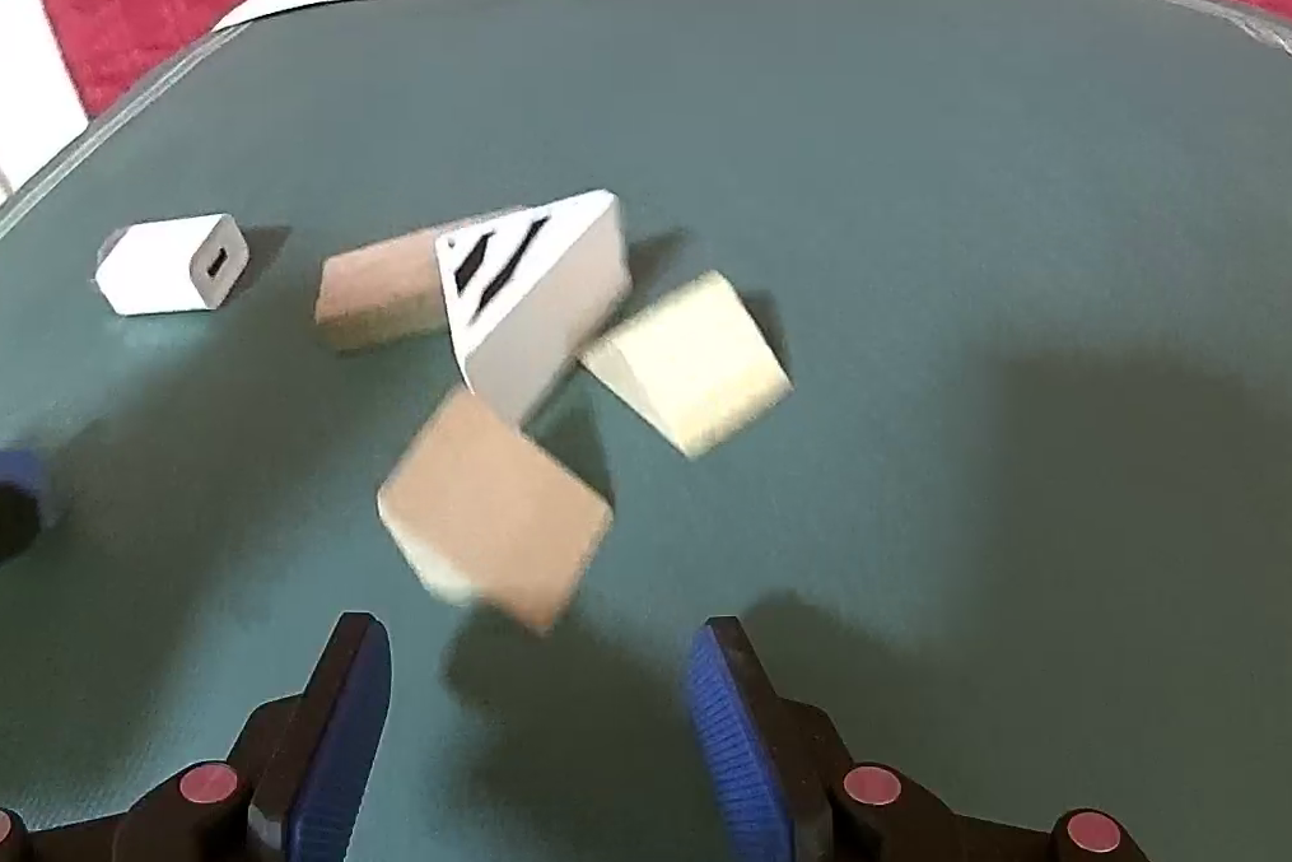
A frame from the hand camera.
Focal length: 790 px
Under the convention that brightness falls off with distance from the lens in a depth image, which object shows up more dimly, the white charger or the tan wooden block located at (495, 509)? Return JSON.
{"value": "the white charger"}
If a box is put right beside the white charger on its right-hand side in the picture, is it horizontally closer to the tan wooden block located at (495, 509) than the white charger is? Return JSON.
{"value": "yes"}
After exchanging the positions of the tan wooden block located at (495, 509) and the white charger, would the camera see the white charger as the more distant of the two? Return JSON.
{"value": "no"}
If the robot grabbed at the view's centre and missed the white charger, on which side of the white charger did that attempt land, right or left? Return JSON.
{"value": "right"}
An arm moving in from the image's right side grabs the first object it reaches horizontally. Which is it, the tan wooden block located at (495, 509) or the pale wedge? Return JSON.
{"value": "the pale wedge"}
